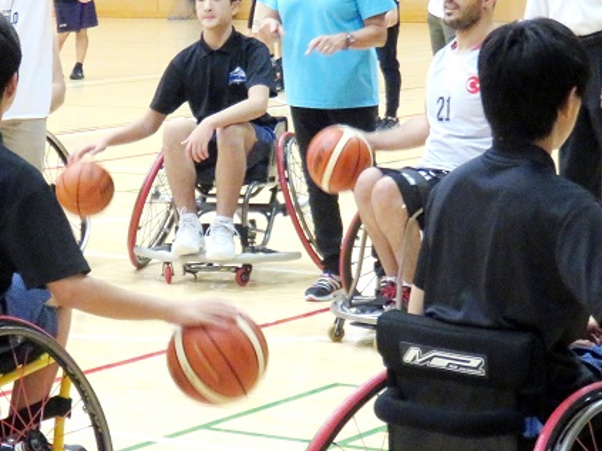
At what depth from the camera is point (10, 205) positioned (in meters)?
3.18

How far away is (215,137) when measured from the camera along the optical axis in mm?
6170

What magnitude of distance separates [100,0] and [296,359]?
1696 cm

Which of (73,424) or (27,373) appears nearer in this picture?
(27,373)

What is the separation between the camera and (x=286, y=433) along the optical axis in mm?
4222

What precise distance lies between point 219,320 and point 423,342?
0.47 meters

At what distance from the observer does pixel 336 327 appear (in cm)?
525

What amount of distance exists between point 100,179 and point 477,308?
2734 mm

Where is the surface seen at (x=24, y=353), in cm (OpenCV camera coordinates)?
(-54, 25, 322)

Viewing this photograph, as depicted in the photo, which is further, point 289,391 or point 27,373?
point 289,391

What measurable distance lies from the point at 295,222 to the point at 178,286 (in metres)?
0.49

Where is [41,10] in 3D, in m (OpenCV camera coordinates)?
(-0.88, -0.73, 5.63)

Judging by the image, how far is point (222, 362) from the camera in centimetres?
303

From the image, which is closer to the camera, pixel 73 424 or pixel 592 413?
pixel 592 413

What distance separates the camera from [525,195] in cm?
270

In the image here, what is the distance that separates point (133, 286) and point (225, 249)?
0.38 metres

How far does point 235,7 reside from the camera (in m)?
6.18

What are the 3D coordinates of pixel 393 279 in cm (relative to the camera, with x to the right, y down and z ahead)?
(28, 16, 501)

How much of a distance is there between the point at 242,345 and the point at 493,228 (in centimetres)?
57

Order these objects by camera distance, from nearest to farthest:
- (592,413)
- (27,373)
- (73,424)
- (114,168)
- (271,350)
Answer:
(592,413), (27,373), (73,424), (271,350), (114,168)

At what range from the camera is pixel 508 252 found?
2706 mm

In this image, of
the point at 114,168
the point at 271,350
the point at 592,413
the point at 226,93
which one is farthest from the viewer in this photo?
the point at 114,168

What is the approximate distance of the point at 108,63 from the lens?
50.1 feet
